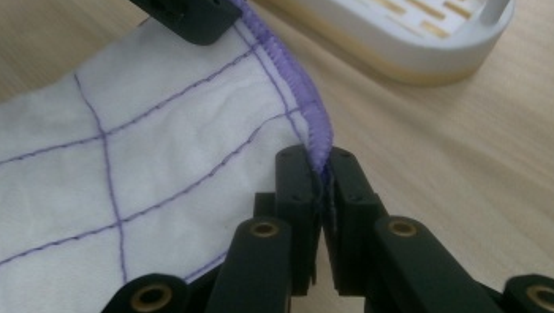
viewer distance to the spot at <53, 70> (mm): 187
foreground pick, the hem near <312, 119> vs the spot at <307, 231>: spot at <307, 231>
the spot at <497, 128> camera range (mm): 147
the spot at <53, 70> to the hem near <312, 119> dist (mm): 159
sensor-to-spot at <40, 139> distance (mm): 163
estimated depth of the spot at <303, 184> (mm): 82
